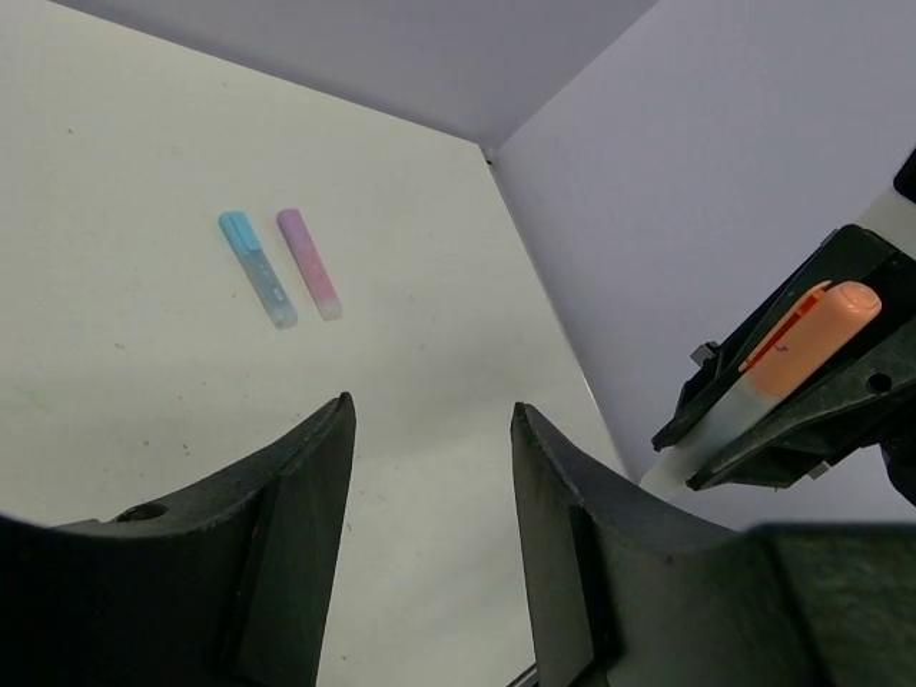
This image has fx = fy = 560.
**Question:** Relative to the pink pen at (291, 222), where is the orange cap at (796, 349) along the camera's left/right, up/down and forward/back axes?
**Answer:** Right: 27.4cm; down: 12.4cm; back: 37.0cm.

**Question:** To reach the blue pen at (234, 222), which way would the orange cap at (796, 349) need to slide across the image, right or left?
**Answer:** Left.

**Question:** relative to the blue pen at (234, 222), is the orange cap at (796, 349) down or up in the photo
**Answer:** Down.

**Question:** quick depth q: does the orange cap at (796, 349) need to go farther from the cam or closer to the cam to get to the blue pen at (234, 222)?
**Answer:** Farther.

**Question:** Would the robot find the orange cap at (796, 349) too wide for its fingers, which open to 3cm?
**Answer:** No.

